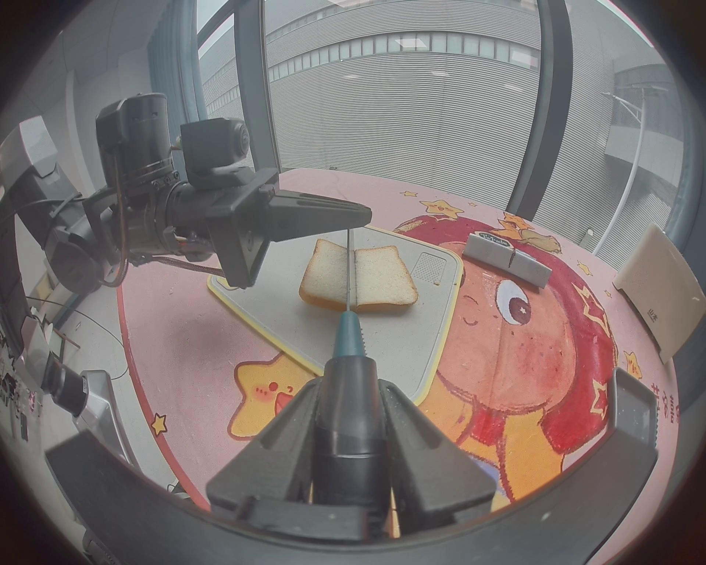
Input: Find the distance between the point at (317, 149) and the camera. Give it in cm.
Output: 94.6 cm
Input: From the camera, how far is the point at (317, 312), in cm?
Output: 16.3 cm
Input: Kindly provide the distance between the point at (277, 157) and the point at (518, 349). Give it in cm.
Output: 148.8 cm
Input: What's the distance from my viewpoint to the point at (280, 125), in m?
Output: 0.958 m
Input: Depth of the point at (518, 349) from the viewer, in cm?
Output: 13.2 cm
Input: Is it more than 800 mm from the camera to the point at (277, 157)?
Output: yes
